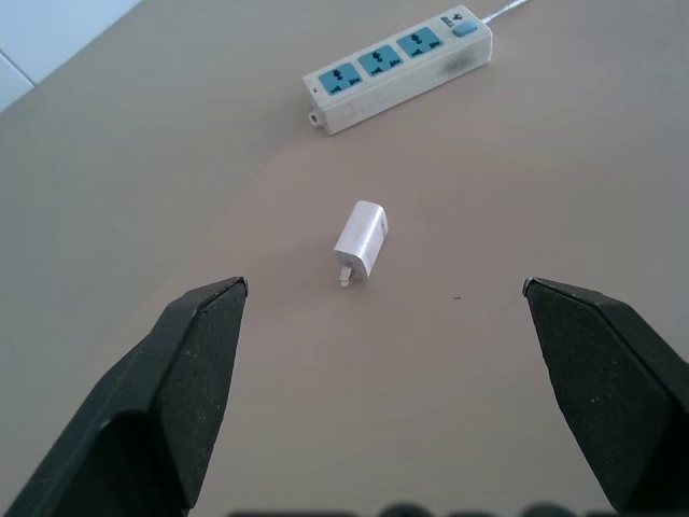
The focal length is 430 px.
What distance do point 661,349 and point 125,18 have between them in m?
0.70

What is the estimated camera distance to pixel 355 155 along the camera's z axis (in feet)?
1.22

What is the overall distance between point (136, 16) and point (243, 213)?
40.5 centimetres

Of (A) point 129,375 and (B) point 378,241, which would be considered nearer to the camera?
(A) point 129,375

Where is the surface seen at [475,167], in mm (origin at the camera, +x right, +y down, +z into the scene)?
(105, -74, 339)

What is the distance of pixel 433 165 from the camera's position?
0.35 m

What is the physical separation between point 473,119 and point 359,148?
0.10 metres

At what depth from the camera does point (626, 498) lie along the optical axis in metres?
0.07

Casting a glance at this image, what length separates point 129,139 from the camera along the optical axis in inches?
17.77

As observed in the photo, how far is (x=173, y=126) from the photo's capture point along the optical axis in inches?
17.47

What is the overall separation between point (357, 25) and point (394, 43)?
8.6 cm

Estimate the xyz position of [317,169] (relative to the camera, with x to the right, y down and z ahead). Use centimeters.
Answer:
(-2.4, -8.0, 37.3)

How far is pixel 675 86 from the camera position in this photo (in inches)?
13.23

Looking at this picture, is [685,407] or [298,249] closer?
[685,407]

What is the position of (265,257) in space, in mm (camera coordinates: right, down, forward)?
(-63, -2, 339)

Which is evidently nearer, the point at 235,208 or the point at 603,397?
the point at 603,397

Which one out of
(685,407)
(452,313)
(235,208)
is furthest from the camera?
(235,208)

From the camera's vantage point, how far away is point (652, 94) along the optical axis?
1.106 feet

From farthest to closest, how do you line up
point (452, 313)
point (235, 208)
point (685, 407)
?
point (235, 208) → point (452, 313) → point (685, 407)

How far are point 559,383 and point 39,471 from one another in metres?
0.09

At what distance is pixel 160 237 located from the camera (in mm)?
376

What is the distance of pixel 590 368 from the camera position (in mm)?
76

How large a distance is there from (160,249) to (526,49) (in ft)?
1.24
